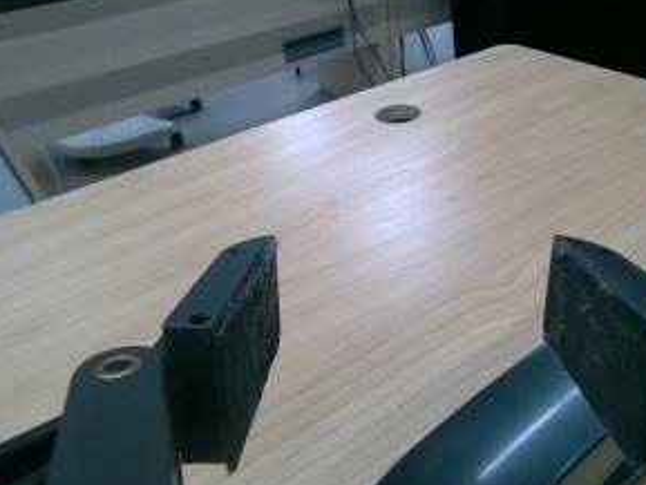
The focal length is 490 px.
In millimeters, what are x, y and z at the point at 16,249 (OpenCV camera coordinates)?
(-253, 6, 423)

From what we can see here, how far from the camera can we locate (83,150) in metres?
1.844

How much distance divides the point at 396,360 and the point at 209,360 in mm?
213

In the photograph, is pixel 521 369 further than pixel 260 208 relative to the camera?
No

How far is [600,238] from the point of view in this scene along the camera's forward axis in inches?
12.65

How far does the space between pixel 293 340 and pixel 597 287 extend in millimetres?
231

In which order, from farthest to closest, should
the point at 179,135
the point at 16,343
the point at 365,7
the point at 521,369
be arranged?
the point at 179,135
the point at 365,7
the point at 16,343
the point at 521,369

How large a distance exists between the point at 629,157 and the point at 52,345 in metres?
0.460

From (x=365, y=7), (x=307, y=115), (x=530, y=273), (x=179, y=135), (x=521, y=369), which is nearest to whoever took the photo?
(x=521, y=369)

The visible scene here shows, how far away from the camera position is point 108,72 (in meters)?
1.369

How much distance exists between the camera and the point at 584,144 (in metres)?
0.419

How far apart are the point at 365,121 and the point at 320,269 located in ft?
0.776

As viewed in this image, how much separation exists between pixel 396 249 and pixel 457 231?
0.047m

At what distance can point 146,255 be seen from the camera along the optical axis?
15.26 inches

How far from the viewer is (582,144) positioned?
1.375 ft

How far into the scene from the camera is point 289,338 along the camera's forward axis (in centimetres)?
29.8

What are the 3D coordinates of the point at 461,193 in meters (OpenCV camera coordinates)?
(0.113, -0.040, 0.389)

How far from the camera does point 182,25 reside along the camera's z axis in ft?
4.624

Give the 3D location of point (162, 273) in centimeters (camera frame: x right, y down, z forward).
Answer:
(-11.7, 2.3, 36.6)

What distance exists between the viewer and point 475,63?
0.613m

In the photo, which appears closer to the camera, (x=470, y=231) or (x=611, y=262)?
(x=611, y=262)

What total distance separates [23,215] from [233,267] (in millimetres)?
455

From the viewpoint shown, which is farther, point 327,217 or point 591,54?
point 591,54
